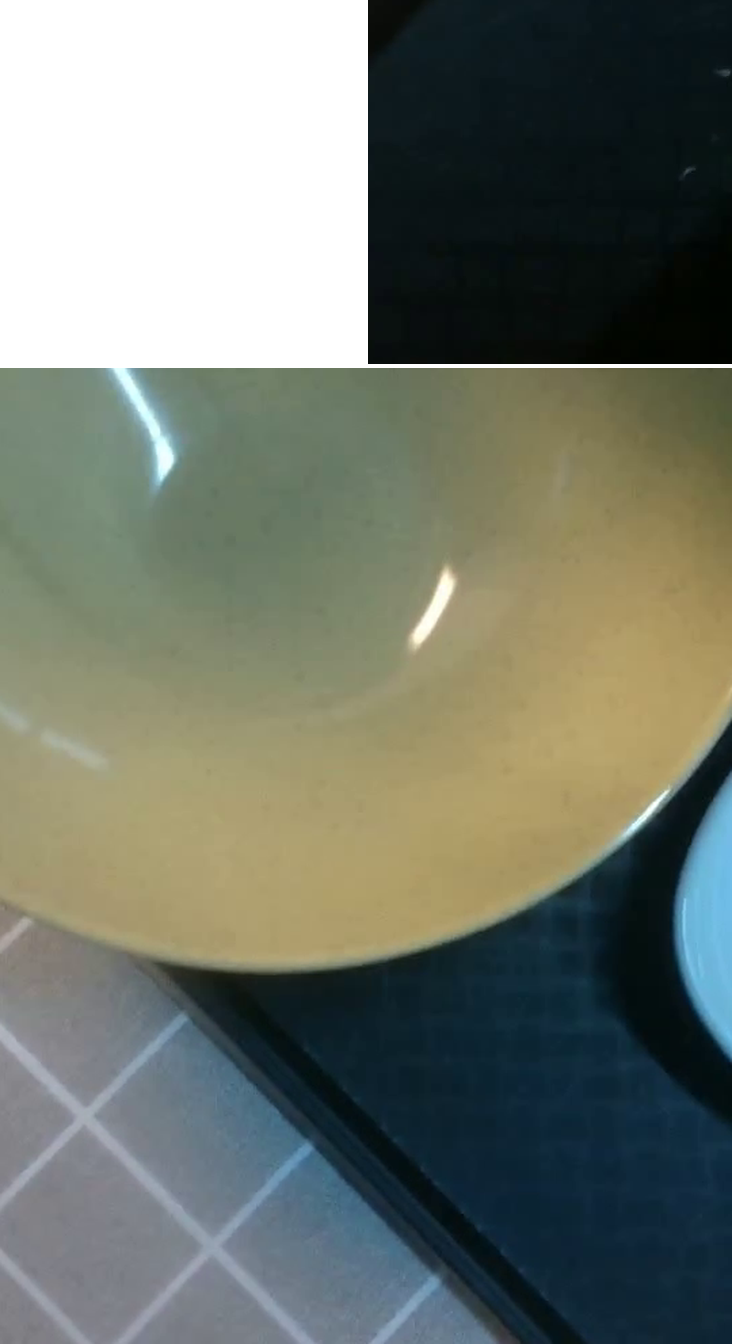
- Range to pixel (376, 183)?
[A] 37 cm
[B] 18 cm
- B
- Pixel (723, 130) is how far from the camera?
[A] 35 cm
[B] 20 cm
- B
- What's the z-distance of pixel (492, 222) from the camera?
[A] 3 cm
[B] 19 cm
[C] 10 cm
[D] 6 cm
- B
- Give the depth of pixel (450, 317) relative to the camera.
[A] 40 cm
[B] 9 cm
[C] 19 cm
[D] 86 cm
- C
